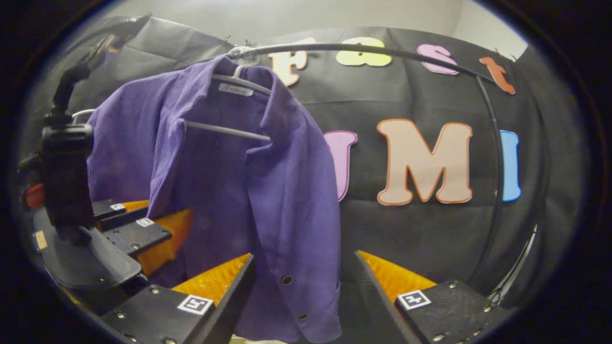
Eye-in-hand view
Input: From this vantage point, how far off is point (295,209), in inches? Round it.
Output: roughly 11 in
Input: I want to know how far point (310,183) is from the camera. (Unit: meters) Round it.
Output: roughly 0.29 m
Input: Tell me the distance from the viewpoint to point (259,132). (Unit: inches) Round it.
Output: roughly 10 in
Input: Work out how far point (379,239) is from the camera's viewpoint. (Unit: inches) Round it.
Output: roughly 21 in
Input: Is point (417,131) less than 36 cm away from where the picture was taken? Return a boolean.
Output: false
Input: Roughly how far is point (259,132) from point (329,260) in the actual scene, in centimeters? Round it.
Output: roughly 25 cm
